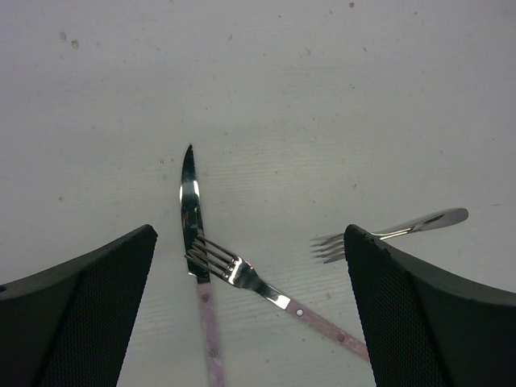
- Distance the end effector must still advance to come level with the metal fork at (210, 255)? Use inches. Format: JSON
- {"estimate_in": 2.4}
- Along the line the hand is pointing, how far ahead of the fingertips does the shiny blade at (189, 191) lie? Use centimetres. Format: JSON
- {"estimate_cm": 10.4}
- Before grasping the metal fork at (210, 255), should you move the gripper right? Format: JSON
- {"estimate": false}
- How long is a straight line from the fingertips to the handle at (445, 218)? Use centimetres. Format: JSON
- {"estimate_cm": 25.1}
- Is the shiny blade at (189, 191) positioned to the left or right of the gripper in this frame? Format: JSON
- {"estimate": "left"}
